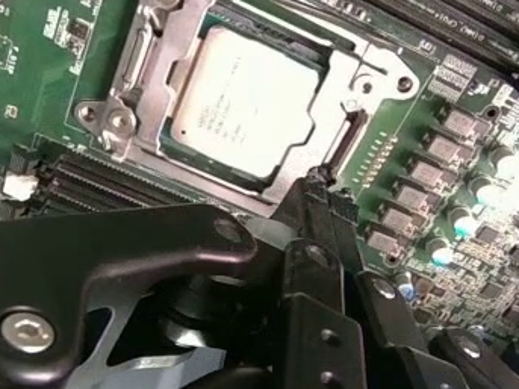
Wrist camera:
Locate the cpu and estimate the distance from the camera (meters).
column 241, row 99, 0.197 m
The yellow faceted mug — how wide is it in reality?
This image doesn't seem to have a yellow faceted mug in it.
